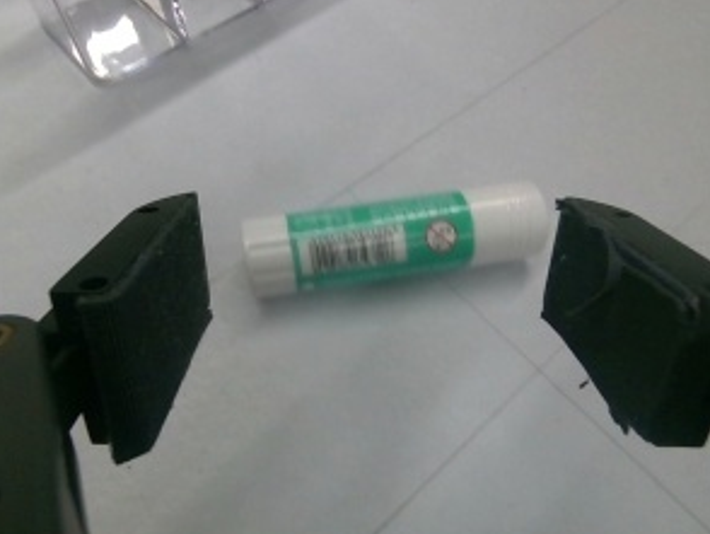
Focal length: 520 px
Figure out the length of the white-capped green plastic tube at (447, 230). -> I'd put the white-capped green plastic tube at (447, 230) at 95mm.
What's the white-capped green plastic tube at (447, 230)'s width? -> Somewhere near 23mm.
